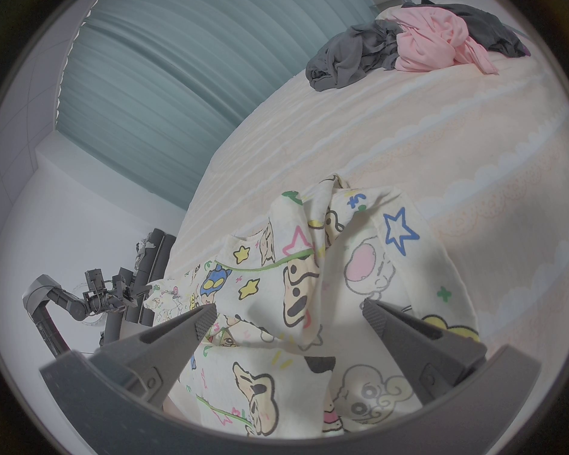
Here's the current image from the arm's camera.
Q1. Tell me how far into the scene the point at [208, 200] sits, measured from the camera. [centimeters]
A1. 47.8 cm

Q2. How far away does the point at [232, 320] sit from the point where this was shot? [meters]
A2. 0.155 m

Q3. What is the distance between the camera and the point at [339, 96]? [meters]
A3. 0.228 m

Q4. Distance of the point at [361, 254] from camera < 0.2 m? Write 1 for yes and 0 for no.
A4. 1

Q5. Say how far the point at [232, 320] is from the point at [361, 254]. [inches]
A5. 5.9 in

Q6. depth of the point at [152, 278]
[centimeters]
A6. 143.5 cm

